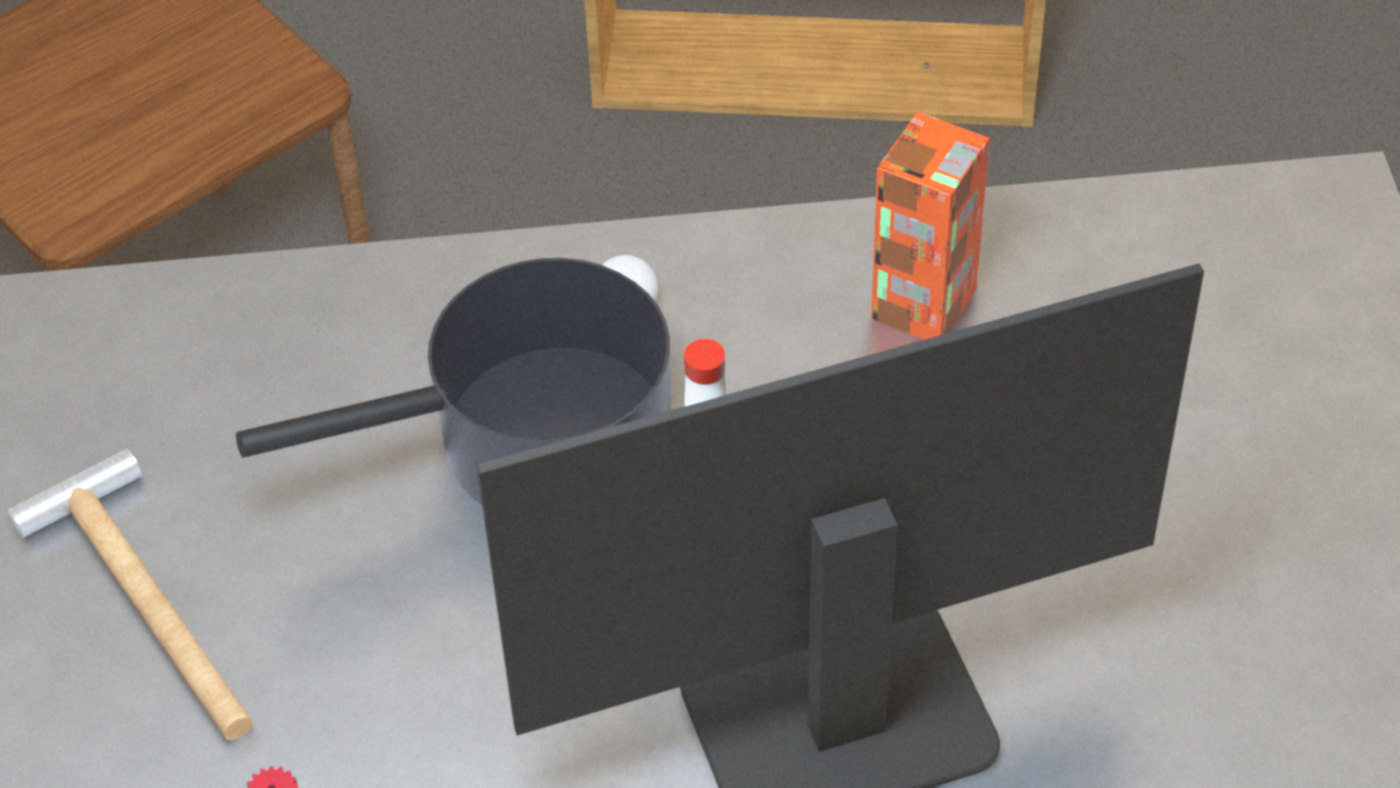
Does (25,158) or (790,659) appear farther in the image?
(25,158)

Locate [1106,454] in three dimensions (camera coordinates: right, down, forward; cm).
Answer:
(29.5, 4.4, 192.7)

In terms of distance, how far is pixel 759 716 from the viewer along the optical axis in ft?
6.815

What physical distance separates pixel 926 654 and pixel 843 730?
110 mm

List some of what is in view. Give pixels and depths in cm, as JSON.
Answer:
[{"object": "hammer", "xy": [134, 578], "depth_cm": 215.6}, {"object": "box", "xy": [928, 226], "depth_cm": 222.1}]

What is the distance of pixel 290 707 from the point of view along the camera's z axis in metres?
2.104

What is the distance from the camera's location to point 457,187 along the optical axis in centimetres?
375.9

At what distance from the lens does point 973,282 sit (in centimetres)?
234.8

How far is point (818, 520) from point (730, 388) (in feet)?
1.490

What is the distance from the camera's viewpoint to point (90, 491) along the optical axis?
222.0cm

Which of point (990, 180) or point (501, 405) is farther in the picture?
point (990, 180)

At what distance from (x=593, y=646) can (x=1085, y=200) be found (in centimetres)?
77.8

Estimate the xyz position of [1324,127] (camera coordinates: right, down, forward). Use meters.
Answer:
(0.893, -0.381, 3.796)

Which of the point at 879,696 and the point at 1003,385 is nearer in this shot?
the point at 1003,385

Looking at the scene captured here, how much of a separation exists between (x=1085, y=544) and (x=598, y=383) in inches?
19.53

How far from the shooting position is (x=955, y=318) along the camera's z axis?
7.675 feet

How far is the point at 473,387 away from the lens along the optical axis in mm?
2304

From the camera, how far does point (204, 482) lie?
224.9 centimetres
